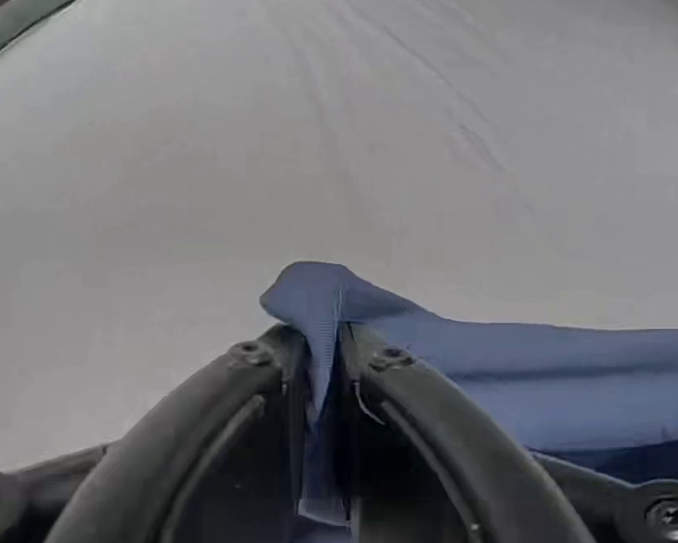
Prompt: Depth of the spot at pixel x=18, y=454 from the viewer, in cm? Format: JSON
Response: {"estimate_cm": 20.5}

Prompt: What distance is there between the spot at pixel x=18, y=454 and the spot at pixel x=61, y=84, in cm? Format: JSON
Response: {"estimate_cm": 30.7}

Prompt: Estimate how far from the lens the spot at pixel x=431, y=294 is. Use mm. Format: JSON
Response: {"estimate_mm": 305}

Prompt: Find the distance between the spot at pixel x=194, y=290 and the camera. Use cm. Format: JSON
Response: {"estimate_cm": 27.7}

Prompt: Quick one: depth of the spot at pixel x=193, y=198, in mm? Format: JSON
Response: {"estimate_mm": 311}

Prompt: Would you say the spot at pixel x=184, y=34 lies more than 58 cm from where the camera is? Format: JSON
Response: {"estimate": false}

